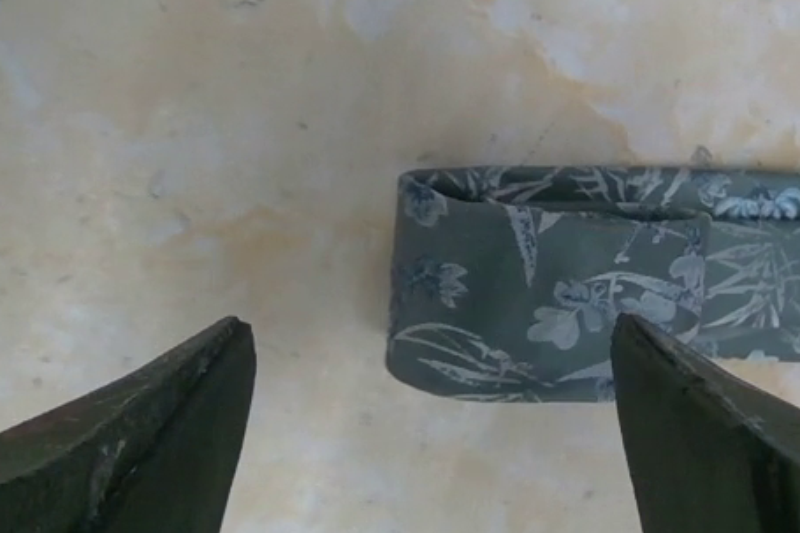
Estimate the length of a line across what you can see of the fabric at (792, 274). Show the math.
True size: about 5.9 cm
Endpoints: (792, 175), (792, 359)
Size in pixels = 359 - 175 = 184 px
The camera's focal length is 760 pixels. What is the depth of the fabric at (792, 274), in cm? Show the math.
Distance = focal length * true size / size in pixels = 760 * 5.9 / 184 = 24.4 cm
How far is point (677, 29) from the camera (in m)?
0.22
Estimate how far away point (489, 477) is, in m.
0.23
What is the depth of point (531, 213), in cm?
16.6
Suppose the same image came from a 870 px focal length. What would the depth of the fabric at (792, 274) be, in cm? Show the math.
Distance = focal length * true size / size in pixels = 870 * 5.9 / 184 = 27.9 cm
